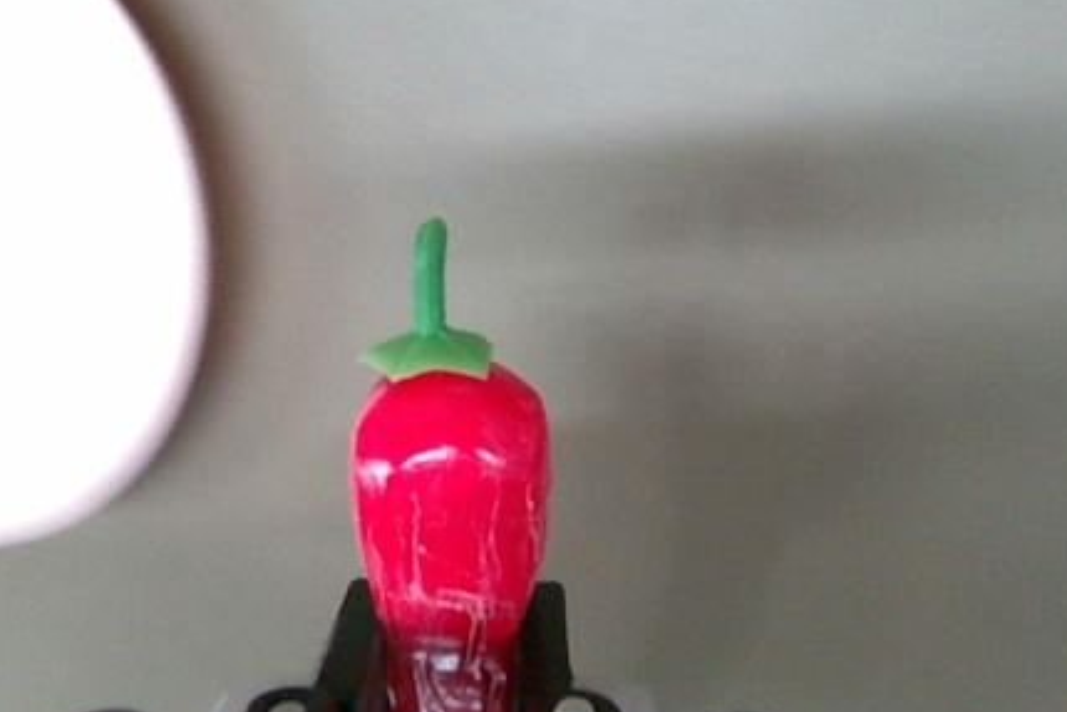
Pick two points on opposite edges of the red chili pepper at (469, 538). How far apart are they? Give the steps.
Actual size ≈ 2.6 cm
Edges: (361, 538), (544, 538)
Apparent size = 544 − 361 = 183 px
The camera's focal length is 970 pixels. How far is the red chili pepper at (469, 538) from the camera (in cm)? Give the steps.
Depth = focal length × actual size / apparent size = 970 × 2.6 / 183 = 13.8 cm
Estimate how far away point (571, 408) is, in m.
0.262
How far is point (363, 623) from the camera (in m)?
0.144
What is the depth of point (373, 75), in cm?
25.3
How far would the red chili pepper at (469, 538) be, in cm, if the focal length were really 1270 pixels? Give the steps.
Depth = focal length × actual size / apparent size = 1270 × 2.6 / 183 = 18.0 cm
